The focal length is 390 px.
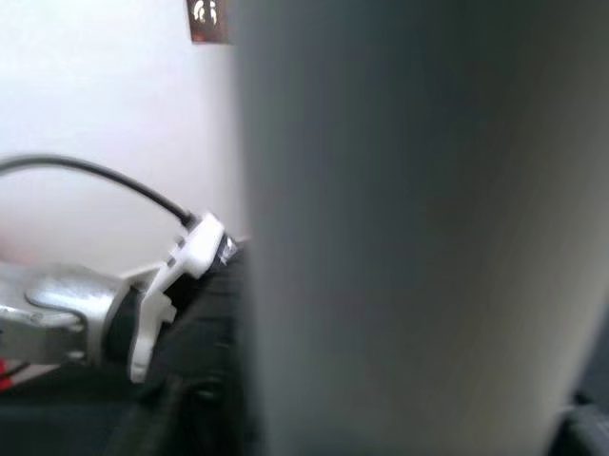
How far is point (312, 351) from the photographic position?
64 mm

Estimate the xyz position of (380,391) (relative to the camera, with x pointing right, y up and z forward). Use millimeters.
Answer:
(12, -27, 62)

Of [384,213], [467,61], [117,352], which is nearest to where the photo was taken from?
[467,61]

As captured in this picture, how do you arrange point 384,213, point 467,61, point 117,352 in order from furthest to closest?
point 117,352 > point 384,213 > point 467,61

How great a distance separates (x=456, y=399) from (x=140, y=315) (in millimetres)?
183

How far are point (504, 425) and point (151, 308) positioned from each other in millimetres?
181

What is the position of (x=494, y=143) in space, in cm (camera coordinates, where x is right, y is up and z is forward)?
(1.8, 0.8, 3.6)

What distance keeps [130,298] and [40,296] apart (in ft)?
0.173

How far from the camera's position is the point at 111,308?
227mm

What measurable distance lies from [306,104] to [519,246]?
3.5cm

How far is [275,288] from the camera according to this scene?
64 mm

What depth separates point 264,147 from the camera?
0.062 meters

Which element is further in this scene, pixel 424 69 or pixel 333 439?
pixel 333 439

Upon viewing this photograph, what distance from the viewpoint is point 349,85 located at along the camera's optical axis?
2.05 inches

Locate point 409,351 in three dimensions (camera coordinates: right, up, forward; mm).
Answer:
(15, -19, 57)

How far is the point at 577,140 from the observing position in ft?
0.117

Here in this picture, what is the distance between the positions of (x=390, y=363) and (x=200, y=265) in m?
0.159

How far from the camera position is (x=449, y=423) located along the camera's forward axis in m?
0.063

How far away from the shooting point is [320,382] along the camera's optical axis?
0.205ft

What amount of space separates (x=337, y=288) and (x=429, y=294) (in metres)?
0.014

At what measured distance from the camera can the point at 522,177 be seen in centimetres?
3.8

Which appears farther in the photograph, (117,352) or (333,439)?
(117,352)

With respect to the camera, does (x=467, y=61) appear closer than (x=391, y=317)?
Yes
